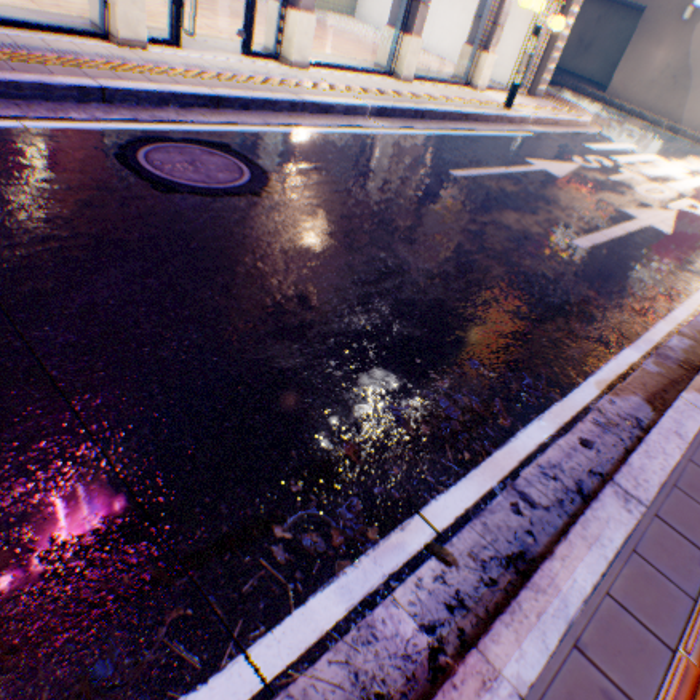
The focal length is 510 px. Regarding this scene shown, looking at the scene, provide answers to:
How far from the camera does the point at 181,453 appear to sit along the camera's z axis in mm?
2540

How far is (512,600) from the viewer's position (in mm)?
2043

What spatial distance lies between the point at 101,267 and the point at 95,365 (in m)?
0.99

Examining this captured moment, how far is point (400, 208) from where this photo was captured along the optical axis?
18.9ft

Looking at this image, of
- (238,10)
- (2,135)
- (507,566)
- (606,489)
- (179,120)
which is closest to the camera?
(507,566)

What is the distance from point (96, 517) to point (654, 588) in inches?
97.7

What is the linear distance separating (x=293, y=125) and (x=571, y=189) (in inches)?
184

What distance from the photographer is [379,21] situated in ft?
57.6

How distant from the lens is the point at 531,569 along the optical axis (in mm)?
2384

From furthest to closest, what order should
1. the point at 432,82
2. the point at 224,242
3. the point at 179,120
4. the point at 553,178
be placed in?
the point at 432,82, the point at 553,178, the point at 179,120, the point at 224,242

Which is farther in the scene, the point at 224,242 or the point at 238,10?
the point at 238,10

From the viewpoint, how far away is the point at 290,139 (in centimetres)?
669

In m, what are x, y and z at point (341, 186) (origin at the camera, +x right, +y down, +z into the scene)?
(-0.07, -1.84, 5.86)

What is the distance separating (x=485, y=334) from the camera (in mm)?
4053

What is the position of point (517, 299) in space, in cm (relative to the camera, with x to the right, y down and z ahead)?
(158, -47, 469)

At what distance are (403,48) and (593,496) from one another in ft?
34.3

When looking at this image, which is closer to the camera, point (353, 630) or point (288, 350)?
point (353, 630)

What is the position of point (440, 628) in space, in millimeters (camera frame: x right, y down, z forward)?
(383, 1168, 2082)

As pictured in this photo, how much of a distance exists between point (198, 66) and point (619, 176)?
8.18 meters

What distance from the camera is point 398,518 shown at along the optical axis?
2494 millimetres

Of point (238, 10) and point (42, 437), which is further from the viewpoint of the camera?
point (238, 10)

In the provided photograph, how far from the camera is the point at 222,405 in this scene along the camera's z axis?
2844 millimetres

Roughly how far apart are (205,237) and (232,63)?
5385mm
